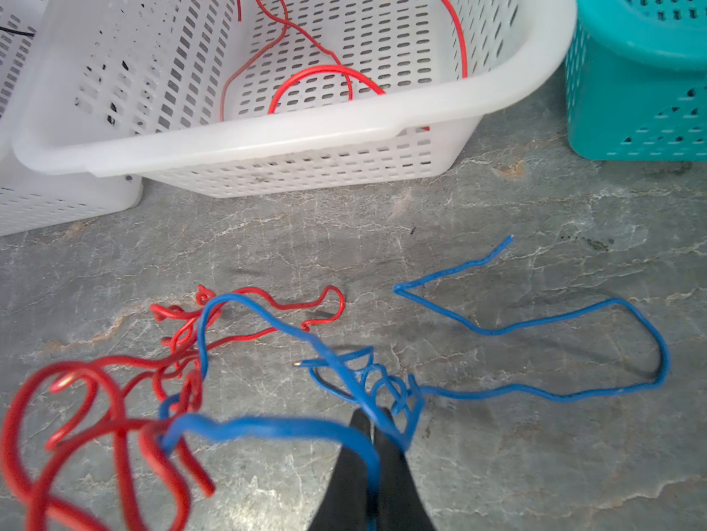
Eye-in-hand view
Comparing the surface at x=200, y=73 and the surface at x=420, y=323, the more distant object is the surface at x=200, y=73.
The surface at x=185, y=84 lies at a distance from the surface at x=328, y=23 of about 134 mm.
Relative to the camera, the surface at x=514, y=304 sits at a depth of 172 mm.
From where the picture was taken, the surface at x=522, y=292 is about 172 mm away.
